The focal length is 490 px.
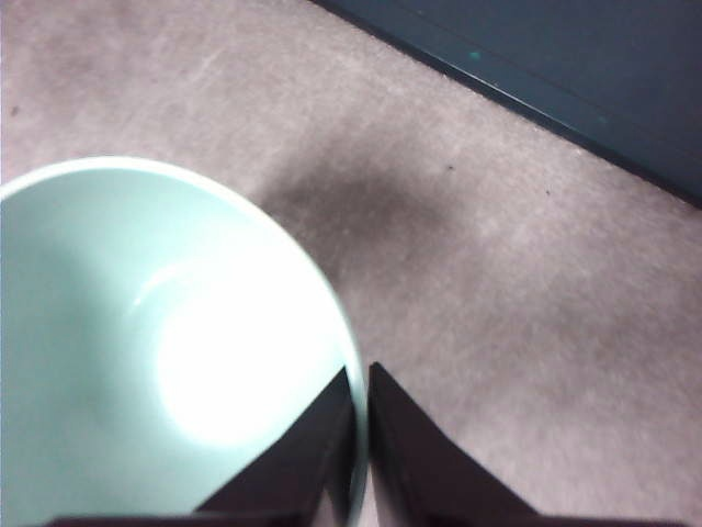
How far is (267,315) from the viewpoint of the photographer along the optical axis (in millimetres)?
163

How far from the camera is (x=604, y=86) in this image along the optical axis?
16.6 cm

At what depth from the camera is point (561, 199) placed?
0.170 m

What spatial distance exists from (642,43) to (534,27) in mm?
35

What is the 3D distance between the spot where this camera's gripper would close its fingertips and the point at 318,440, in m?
0.039

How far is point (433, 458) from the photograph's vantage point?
0.259 ft

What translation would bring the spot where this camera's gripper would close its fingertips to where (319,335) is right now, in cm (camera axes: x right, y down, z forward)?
(-1.3, -0.7, 2.7)

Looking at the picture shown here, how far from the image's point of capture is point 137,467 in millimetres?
157

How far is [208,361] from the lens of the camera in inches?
6.53

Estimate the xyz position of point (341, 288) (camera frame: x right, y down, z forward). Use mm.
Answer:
(-7, 10, 185)

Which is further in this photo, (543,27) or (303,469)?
(543,27)

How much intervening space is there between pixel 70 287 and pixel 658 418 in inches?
7.37

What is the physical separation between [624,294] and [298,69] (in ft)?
0.474

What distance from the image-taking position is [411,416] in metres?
0.093

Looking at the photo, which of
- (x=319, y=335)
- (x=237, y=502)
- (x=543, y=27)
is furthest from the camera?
(x=543, y=27)

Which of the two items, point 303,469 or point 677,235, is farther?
point 677,235

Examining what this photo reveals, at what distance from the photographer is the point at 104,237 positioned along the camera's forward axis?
0.145 meters

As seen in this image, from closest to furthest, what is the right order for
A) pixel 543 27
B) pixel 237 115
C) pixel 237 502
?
1. pixel 237 502
2. pixel 543 27
3. pixel 237 115

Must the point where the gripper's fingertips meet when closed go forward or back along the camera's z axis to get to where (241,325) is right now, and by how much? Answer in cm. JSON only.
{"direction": "forward", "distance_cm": 4.2}

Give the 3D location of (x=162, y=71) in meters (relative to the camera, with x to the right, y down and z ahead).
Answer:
(-0.083, -0.080, 0.209)

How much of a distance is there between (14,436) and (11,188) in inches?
2.91

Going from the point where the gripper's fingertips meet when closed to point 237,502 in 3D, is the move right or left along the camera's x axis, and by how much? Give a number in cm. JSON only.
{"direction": "left", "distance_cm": 1.8}

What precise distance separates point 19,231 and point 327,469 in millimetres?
104

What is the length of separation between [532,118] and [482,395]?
0.097 meters

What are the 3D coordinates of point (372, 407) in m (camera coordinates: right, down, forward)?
(0.003, 0.030, 0.103)

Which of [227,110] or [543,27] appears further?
[227,110]

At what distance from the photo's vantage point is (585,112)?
165mm
